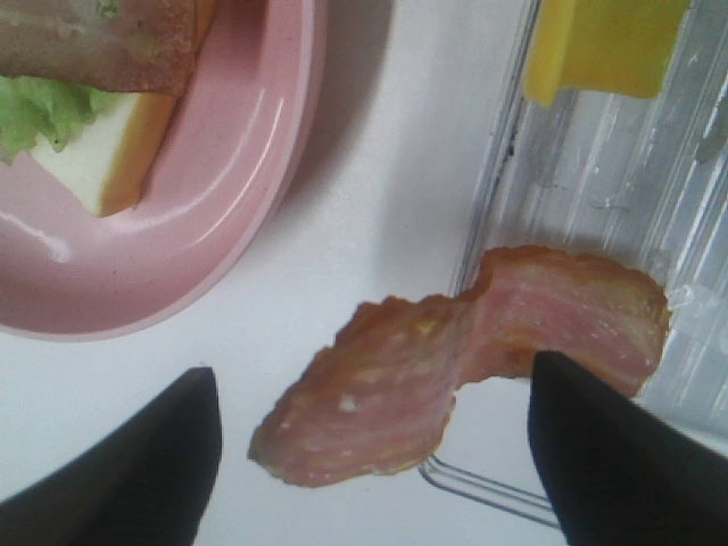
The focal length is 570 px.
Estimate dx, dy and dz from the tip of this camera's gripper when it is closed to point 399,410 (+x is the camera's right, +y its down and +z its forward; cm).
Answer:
(0.7, 0.2, 0.1)

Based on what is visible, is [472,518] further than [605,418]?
Yes

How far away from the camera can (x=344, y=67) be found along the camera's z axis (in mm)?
168

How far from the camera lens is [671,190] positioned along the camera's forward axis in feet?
0.511

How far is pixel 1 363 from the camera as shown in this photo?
0.240 metres

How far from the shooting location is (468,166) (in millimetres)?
168

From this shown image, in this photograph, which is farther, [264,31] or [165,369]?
[165,369]

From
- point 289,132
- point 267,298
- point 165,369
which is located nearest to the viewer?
point 289,132

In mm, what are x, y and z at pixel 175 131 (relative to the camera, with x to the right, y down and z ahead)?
(-60, -38, 182)

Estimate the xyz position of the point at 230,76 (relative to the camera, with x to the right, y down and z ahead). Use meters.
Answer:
(-0.040, -0.052, 0.171)

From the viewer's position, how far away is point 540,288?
16.3cm

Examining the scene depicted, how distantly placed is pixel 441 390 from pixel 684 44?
10.6 cm

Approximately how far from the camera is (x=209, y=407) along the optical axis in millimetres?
113

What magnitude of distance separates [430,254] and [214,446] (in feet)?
0.296

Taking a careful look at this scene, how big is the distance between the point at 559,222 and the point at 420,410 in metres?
0.075

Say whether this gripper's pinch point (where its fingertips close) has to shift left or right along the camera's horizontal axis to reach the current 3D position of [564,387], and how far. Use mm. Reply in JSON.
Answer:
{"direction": "right", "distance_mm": 35}

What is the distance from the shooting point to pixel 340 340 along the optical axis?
10.5 cm

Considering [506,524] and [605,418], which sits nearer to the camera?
[605,418]

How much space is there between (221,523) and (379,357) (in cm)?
16.8

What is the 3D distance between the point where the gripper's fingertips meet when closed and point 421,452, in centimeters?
2.3

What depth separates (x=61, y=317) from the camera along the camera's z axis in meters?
0.193

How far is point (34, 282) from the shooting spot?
0.205 m

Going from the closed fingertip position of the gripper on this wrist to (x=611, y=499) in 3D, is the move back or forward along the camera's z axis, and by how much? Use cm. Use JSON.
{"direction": "back", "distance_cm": 3.3}

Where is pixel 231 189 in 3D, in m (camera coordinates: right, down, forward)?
(-0.042, -0.020, 0.181)

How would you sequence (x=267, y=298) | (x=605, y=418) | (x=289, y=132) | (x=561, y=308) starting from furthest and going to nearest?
1. (x=267, y=298)
2. (x=561, y=308)
3. (x=289, y=132)
4. (x=605, y=418)

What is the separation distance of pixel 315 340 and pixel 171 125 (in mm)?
86

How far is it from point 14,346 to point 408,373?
194 mm
